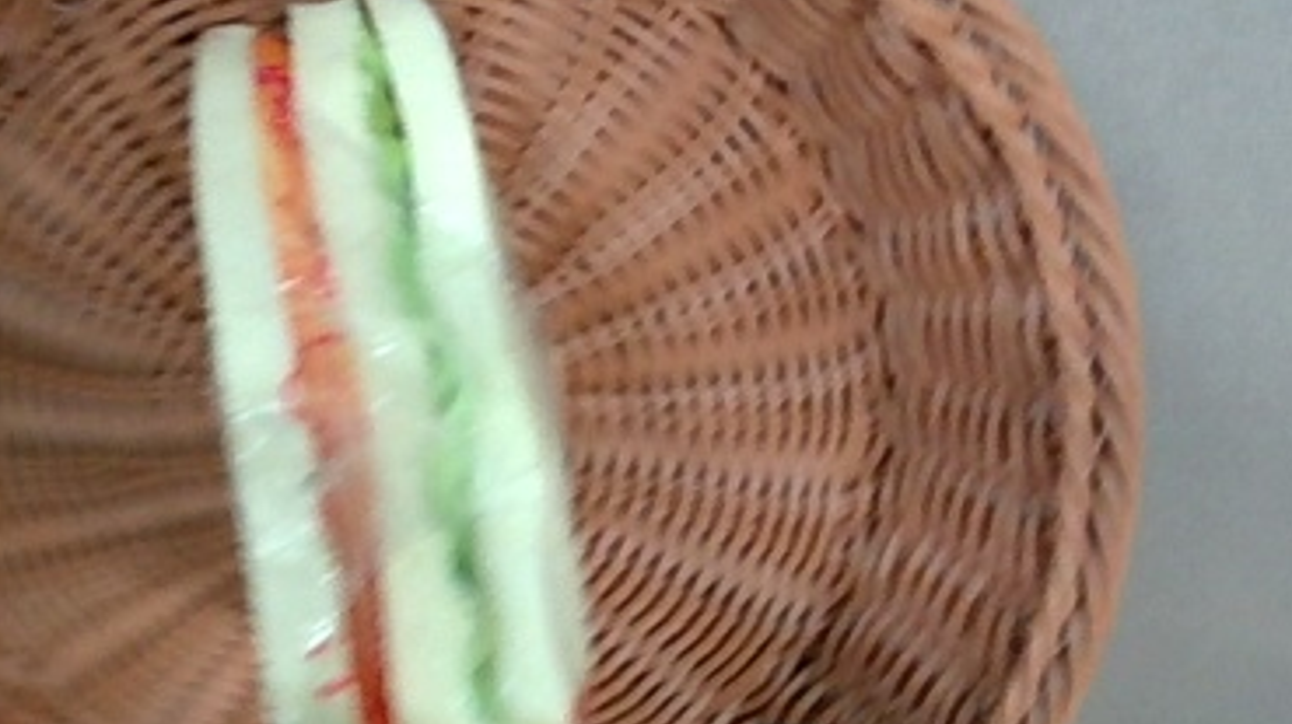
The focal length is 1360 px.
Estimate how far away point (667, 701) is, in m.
0.314
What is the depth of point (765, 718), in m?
0.312
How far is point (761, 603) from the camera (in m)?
0.306
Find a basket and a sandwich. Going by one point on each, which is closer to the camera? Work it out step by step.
Basket: at (880, 155), depth: about 27.0 cm
Sandwich: at (386, 445), depth: about 20.6 cm
Comparison: 20.6 < 27.0
Answer: sandwich
